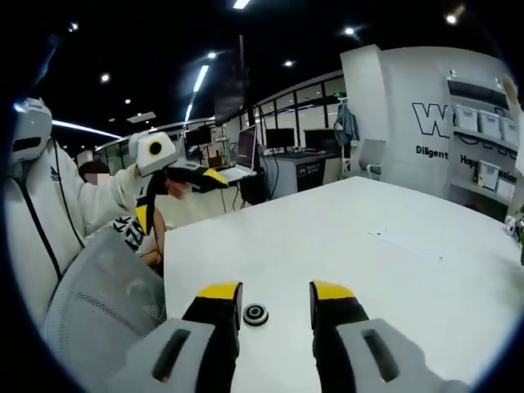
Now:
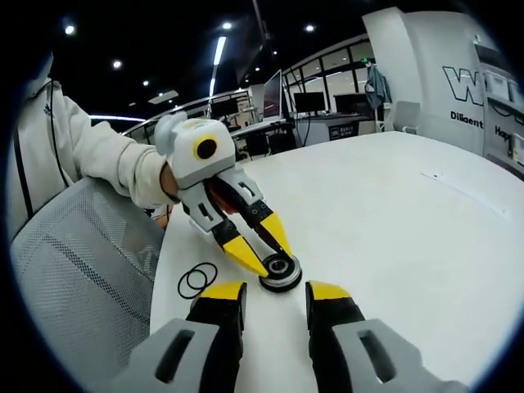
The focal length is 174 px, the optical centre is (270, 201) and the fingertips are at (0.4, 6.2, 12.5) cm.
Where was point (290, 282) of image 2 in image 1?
[261, 320]
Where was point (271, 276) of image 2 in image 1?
[251, 318]
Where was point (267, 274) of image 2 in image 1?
[249, 317]
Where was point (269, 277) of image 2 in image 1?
[250, 319]
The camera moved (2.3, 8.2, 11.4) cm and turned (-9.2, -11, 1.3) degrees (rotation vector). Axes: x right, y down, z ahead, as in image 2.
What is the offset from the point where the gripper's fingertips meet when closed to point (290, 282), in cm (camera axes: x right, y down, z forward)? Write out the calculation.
Match in image 1: (261, 320)
Lens distortion: too large to triangulate
Depth ≈ 14.8 cm
Right of the camera ≈ 1.9 cm
Down from the camera ≈ 7.5 cm
From the fingertips = (right, down, depth) − fingertips = (1.9, 7.5, 14.8) − (0.4, 6.2, 12.5) = (1.5, 1.3, 2.3) cm
Between the fingers? no
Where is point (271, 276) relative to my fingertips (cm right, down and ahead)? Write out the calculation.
Match in image 1: (251, 318)
Lens distortion: too large to triangulate
Depth ≈ 15.4 cm
Right of the camera ≈ 0.1 cm
Down from the camera ≈ 7.1 cm
From the fingertips = (right, down, depth) − fingertips = (0.1, 7.1, 15.4) − (0.4, 6.2, 12.5) = (-0.3, 0.9, 2.9) cm
Between the fingers? no
